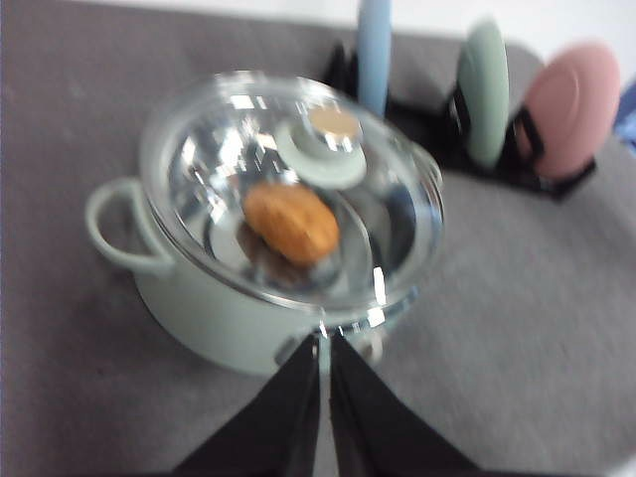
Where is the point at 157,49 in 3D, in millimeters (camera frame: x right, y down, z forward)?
(-234, -255, 615)

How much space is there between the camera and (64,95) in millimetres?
511

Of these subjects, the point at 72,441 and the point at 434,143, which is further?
the point at 434,143

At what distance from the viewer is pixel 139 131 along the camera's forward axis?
515 mm

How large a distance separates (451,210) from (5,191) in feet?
1.676

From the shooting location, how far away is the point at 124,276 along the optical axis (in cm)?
41.0

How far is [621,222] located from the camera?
75.4 cm

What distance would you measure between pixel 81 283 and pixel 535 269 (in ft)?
1.748

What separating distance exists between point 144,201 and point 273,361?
0.485ft

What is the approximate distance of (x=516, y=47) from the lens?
1.059 m

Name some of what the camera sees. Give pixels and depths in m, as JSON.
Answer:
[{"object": "potato", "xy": [290, 224], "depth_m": 0.380}]

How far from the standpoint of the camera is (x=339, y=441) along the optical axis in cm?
10.5

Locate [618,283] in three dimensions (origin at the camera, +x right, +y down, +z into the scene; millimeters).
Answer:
(413, 66, 651)

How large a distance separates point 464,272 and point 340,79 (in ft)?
0.980

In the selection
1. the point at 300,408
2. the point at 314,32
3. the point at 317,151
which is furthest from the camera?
the point at 314,32

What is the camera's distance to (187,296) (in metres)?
0.309

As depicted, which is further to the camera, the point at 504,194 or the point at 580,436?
the point at 504,194

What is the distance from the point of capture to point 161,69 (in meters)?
0.592
